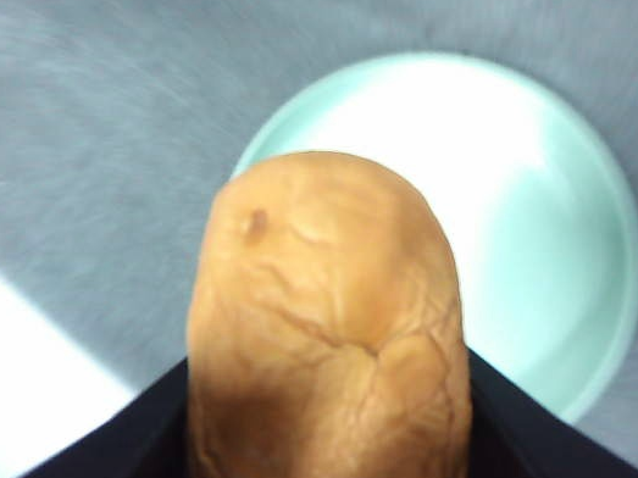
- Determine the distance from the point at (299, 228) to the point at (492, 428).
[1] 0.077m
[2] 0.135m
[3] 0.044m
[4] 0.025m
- 3
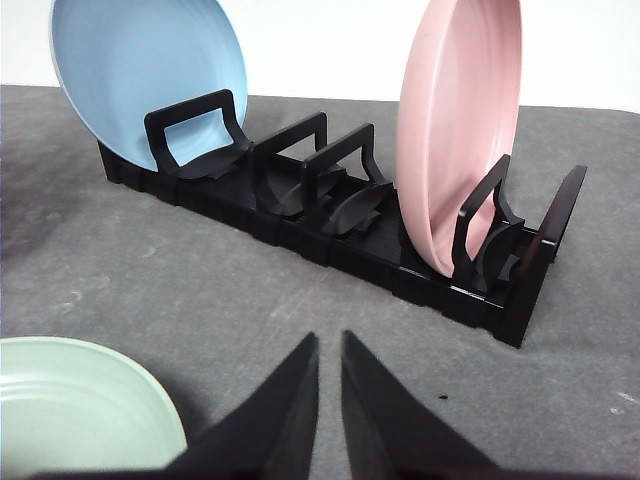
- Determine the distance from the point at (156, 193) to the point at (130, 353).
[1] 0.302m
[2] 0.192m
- 2
